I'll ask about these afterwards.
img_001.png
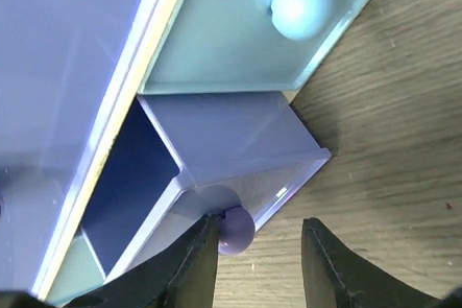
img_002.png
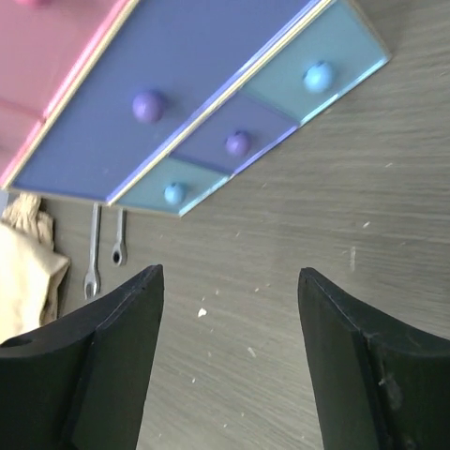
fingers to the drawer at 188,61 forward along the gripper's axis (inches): 4.3
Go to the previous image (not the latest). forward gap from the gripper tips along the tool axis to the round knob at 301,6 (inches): 1.1
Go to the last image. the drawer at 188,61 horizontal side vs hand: left
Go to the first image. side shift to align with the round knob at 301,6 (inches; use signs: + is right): 0.5
